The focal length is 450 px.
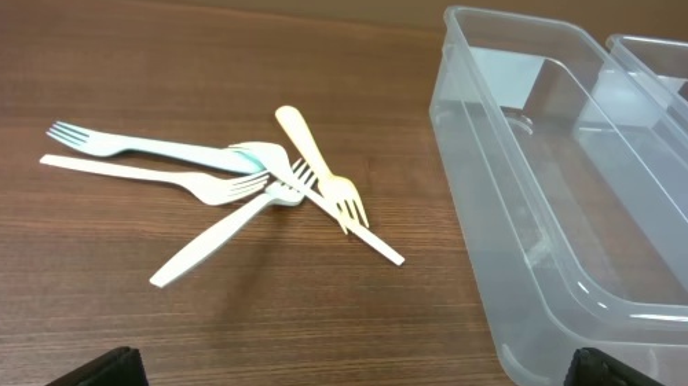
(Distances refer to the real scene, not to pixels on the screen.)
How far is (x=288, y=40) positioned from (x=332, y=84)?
0.105 meters

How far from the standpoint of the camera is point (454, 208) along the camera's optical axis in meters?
0.349

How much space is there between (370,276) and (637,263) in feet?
0.691

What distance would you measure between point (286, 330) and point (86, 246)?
0.136 metres

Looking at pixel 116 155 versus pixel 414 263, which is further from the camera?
pixel 116 155

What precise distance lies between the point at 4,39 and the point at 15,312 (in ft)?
1.097

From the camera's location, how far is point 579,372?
0.286 feet

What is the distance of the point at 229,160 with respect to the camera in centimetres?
34.4

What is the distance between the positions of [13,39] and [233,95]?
0.229 metres

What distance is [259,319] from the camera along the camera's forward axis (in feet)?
0.839

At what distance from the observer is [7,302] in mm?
244

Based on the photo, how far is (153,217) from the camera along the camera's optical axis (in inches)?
11.85

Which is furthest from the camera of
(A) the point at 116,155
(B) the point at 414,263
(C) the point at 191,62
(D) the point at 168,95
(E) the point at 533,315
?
(C) the point at 191,62

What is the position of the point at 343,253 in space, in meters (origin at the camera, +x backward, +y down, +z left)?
(-0.299, 0.041, 0.000)

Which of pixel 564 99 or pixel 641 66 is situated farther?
pixel 564 99

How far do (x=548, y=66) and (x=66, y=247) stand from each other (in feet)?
1.380

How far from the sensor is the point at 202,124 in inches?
15.17

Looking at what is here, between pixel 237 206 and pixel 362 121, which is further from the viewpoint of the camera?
pixel 362 121

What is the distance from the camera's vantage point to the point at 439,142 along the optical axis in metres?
0.402

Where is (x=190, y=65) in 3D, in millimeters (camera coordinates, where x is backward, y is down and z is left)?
(-457, -128, 153)

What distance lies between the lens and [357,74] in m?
0.486

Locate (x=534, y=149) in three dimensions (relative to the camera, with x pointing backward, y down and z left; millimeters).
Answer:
(-424, -42, -183)

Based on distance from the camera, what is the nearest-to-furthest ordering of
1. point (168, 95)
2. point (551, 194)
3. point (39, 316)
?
point (39, 316)
point (551, 194)
point (168, 95)
